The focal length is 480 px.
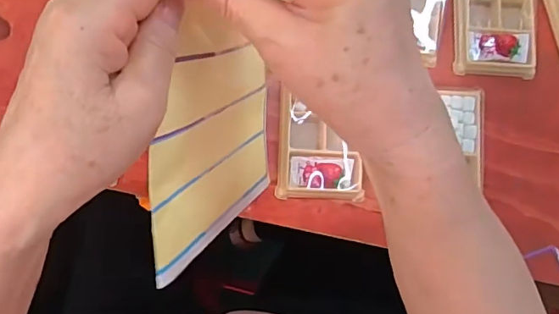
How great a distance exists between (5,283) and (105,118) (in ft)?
0.315

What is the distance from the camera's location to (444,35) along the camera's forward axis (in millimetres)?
478

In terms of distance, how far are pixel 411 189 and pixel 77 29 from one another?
0.166 metres

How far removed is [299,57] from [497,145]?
0.319m

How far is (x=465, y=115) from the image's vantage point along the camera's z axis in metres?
0.456

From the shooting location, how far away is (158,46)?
0.210 m

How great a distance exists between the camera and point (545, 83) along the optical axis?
1.609 feet

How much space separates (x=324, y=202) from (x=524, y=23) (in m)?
0.267

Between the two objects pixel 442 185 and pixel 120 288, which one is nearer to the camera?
pixel 442 185

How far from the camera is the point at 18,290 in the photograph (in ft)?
0.728

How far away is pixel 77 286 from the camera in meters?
0.573

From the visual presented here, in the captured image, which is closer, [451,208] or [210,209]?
[451,208]

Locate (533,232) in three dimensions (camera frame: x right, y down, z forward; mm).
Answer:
(239, 72, 472)

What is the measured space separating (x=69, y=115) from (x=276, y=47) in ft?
0.297

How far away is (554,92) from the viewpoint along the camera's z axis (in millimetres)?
492

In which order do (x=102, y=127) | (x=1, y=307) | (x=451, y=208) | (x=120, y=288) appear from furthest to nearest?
(x=120, y=288), (x=451, y=208), (x=1, y=307), (x=102, y=127)

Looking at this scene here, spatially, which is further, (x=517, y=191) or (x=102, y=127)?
(x=517, y=191)

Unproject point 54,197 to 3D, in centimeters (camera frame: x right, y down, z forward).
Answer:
(-9.1, 1.6, 18.6)

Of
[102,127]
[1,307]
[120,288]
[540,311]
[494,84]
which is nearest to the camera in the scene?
[102,127]

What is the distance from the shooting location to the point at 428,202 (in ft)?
0.789

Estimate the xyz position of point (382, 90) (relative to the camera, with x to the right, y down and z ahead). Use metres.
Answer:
(0.043, -0.028, 0.208)

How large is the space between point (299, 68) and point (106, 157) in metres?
0.090

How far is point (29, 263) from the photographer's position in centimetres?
21.7
